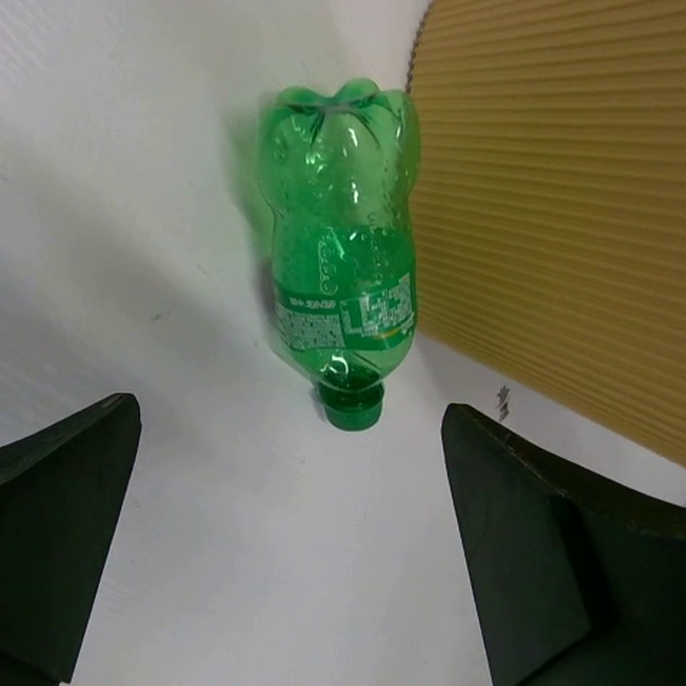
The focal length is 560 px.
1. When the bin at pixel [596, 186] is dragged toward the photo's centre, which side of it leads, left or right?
left
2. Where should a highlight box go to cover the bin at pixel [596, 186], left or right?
right
